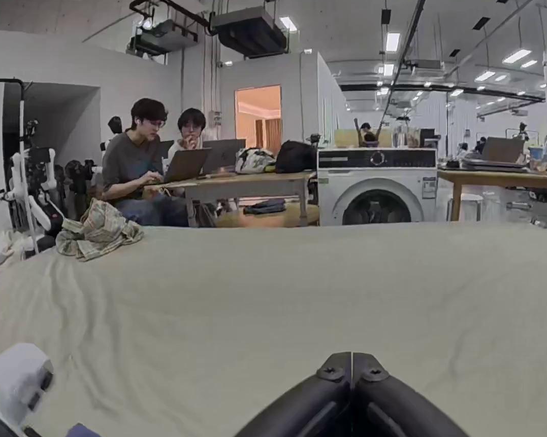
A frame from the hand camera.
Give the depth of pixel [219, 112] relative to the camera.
638.6cm
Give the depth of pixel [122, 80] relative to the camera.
469.8cm
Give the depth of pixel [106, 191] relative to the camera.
171.1cm
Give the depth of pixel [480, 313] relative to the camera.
37.3cm
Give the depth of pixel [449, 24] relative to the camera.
551.2cm
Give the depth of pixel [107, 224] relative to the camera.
94.5cm
